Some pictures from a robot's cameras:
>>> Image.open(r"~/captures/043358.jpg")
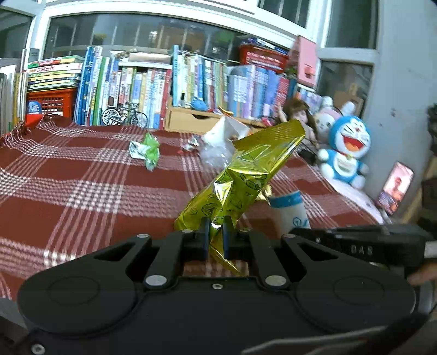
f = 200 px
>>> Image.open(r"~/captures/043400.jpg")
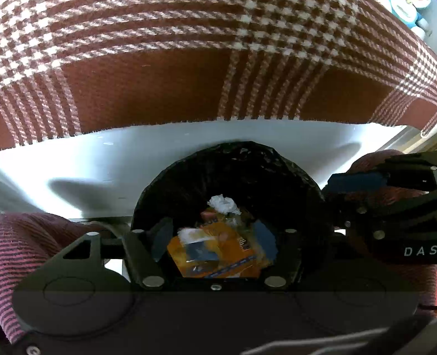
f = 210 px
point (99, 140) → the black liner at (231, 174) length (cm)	21.2
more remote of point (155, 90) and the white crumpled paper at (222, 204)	white crumpled paper at (222, 204)
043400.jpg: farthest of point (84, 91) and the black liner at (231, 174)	black liner at (231, 174)
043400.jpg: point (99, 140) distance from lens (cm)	26.2
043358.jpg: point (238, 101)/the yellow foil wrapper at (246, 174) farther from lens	point (238, 101)
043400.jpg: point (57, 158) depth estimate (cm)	27.8
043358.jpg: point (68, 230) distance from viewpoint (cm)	20.3
